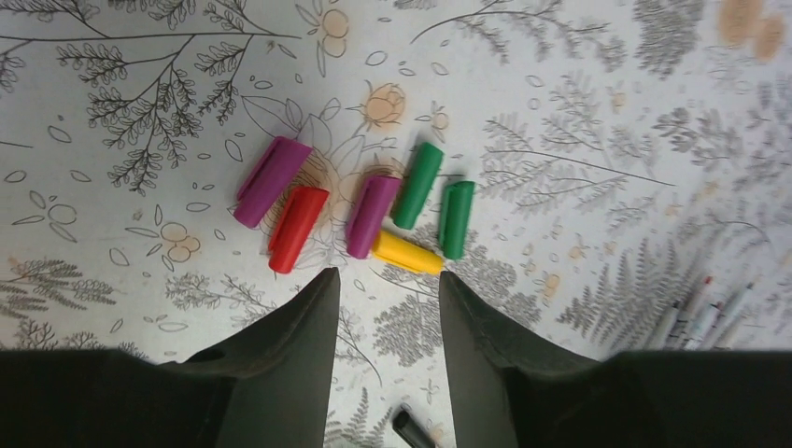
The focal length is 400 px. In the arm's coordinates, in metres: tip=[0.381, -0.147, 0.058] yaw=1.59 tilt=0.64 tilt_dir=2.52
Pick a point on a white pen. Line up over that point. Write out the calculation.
White pen: pixel (732, 310)
Going straight down, the gripper lands at: (355, 237)
Gap right in the picture ≈ 0.361 m
Gap up in the picture ≈ -0.133 m
Picture right, in the arm's axes = (cos(yaw), sin(yaw)) = (cos(1.59), sin(1.59)) = (-0.019, 1.000)
Picture up, in the arm's axes = (-sin(yaw), cos(yaw)) = (-1.000, -0.019)
Move = gap right · picture right + gap up · picture up = 0.361 · (-0.019, 1.000) + (-0.133) · (-1.000, -0.019) = (0.126, 0.364) m
New position = tip + move = (0.381, -0.147) + (0.126, 0.364) = (0.507, 0.217) m
Distance to move = √(0.126² + 0.364²) = 0.385 m
Already lined up (within 0.02 m)? 0.385 ≥ 0.02, so no
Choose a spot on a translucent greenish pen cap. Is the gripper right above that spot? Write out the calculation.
Translucent greenish pen cap: pixel (427, 161)
Going straight down, the gripper lands at: (355, 237)
Gap right in the picture ≈ 0.036 m
Gap up in the picture ≈ 0.033 m
Picture right, in the arm's axes = (cos(yaw), sin(yaw)) = (cos(1.59), sin(1.59)) = (-0.019, 1.000)
Picture up, in the arm's axes = (-sin(yaw), cos(yaw)) = (-1.000, -0.019)
Move = gap right · picture right + gap up · picture up = 0.036 · (-0.019, 1.000) + 0.033 · (-1.000, -0.019) = (-0.034, 0.035) m
New position = tip + move = (0.381, -0.147) + (-0.034, 0.035) = (0.347, -0.112) m
Distance to move = √((-0.034)² + 0.035²) = 0.049 m
Lined up (within 0.02 m)? 0.049 ≥ 0.02, so no
